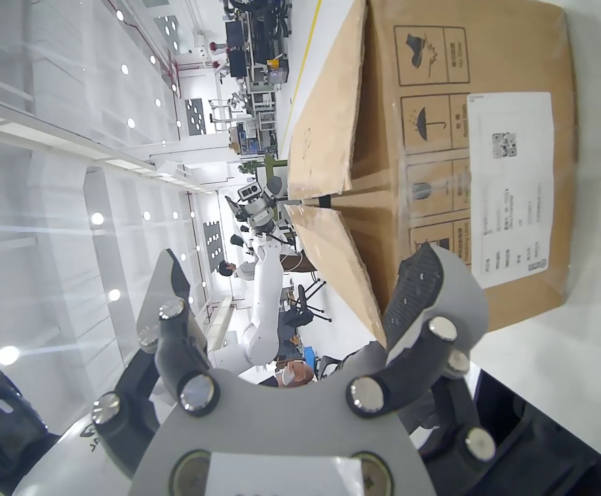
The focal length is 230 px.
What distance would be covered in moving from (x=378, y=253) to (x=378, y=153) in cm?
6.9

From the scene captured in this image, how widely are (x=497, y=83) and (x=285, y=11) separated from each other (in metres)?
4.838

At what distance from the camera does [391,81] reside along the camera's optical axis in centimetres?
11.8

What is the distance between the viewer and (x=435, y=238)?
13.9 centimetres

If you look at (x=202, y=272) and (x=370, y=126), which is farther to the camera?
(x=202, y=272)

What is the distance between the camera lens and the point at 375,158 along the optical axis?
14.2 centimetres

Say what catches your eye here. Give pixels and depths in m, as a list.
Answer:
- box [435, 140]: 0.128 m

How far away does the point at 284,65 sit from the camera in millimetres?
3961

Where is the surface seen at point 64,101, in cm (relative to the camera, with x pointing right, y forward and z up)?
(-351.9, 322.4, 221.9)

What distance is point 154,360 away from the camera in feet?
0.267

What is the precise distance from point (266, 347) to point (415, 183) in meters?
0.620

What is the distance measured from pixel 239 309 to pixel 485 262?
727.6 centimetres

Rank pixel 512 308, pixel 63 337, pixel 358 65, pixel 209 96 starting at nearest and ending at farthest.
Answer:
pixel 358 65 < pixel 512 308 < pixel 63 337 < pixel 209 96

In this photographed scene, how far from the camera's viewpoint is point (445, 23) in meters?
0.119

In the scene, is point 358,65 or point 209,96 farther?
point 209,96

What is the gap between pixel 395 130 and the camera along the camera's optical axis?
123 mm

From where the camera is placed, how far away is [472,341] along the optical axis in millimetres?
72

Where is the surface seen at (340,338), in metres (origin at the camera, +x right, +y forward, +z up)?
(0.670, 3.029, -1.305)
